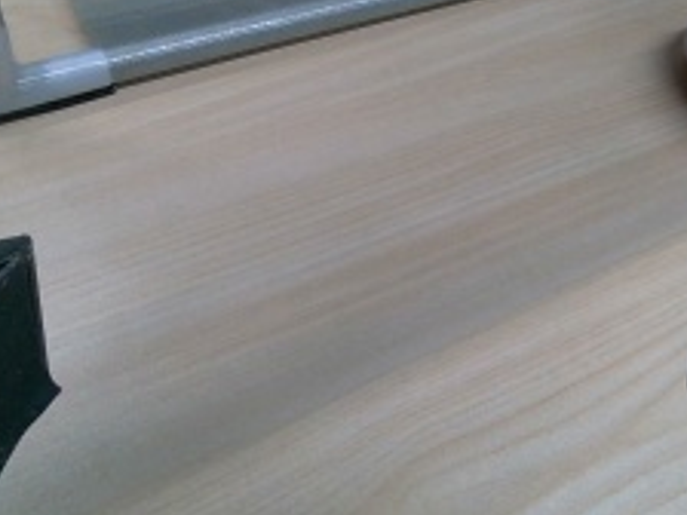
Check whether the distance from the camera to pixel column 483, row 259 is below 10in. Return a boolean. True
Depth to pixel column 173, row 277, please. 6.4in
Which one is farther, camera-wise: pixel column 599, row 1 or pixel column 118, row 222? Pixel column 599, row 1
